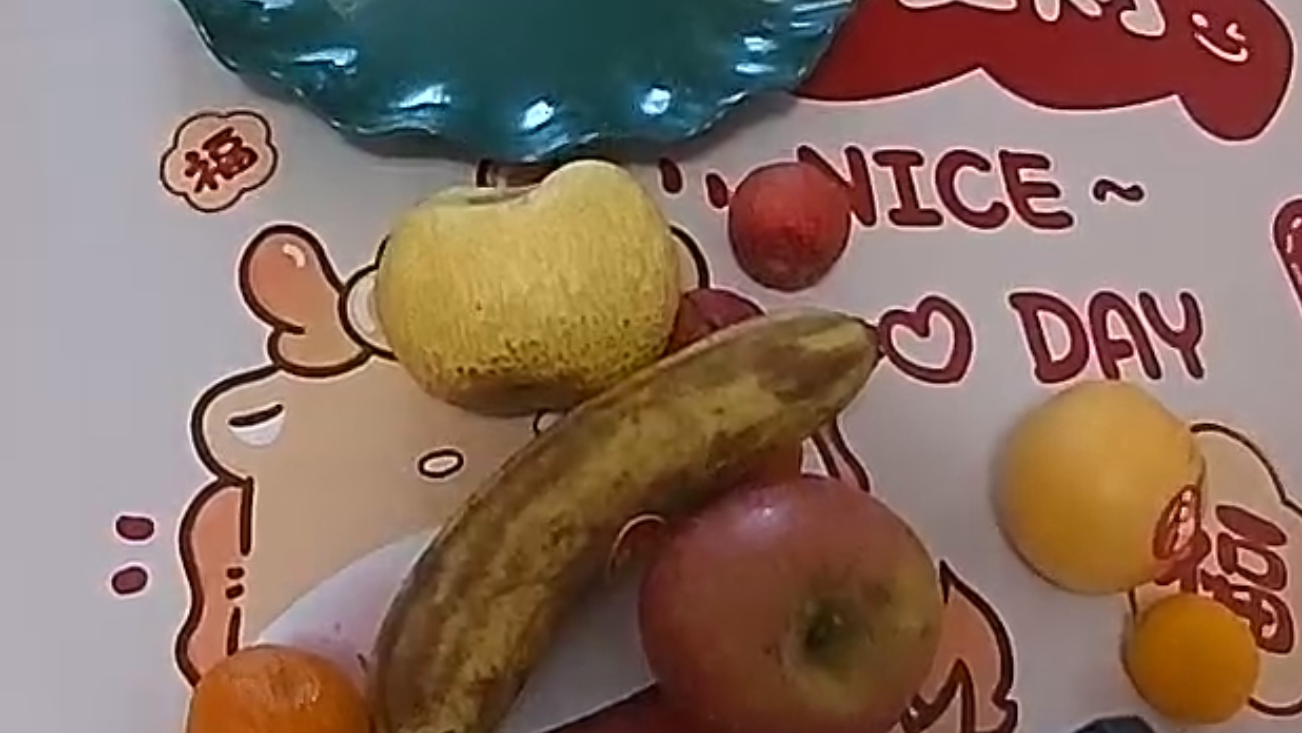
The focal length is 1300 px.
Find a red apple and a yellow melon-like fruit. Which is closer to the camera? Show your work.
Red apple: pixel (791, 620), depth ≈ 25.7 cm
Yellow melon-like fruit: pixel (529, 283), depth ≈ 29.1 cm
Compare the depths: 25.7 < 29.1
Closer: red apple
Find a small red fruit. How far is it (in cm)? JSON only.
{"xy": [786, 220], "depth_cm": 34.6}
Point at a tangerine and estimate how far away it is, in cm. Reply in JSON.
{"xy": [279, 727], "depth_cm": 26.2}
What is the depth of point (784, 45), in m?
0.39
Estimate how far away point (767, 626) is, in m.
0.26
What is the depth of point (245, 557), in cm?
31.8
